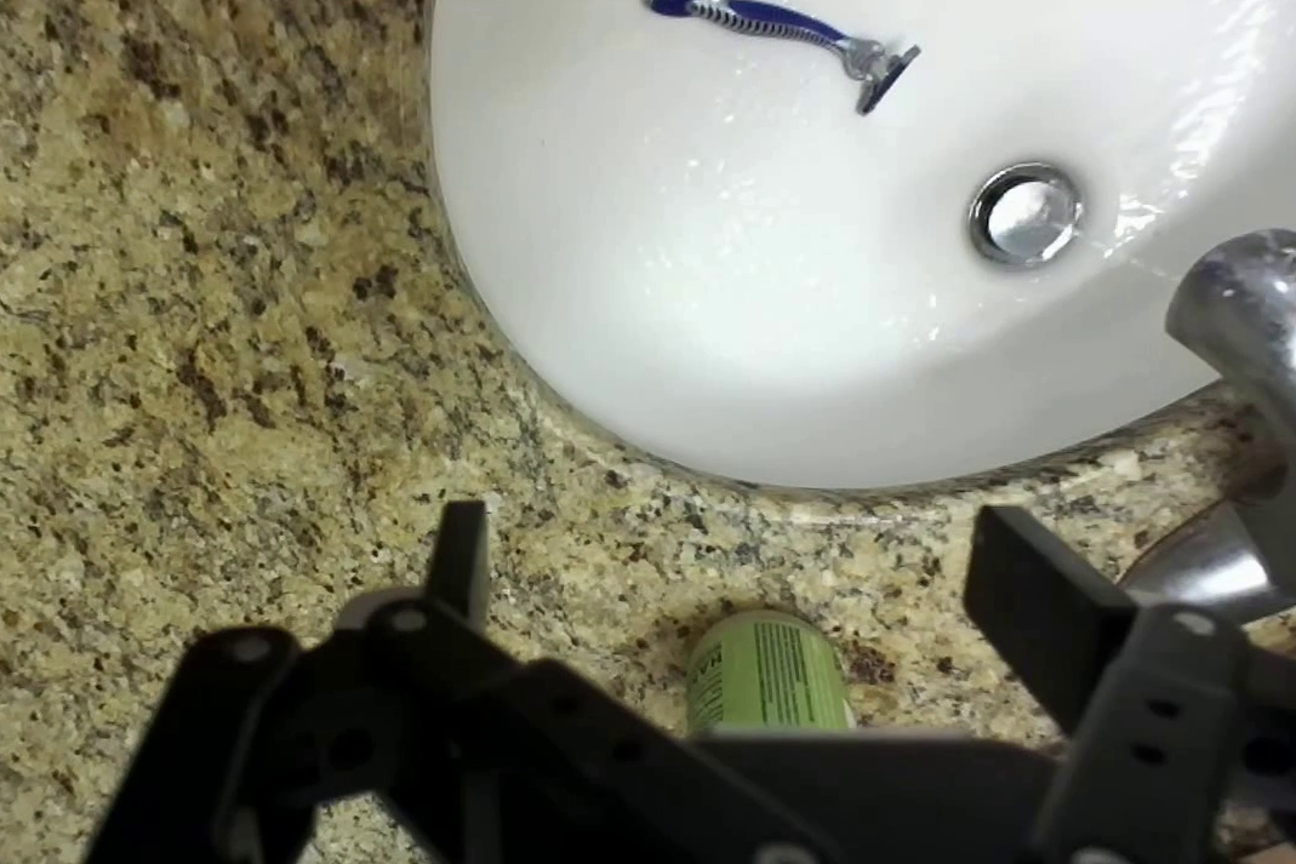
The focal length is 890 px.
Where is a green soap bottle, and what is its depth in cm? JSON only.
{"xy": [769, 675], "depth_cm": 34.1}
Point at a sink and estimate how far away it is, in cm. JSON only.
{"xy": [701, 319], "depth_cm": 46.9}
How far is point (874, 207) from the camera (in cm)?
46.2
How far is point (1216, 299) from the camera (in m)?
0.26
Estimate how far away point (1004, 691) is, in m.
0.39
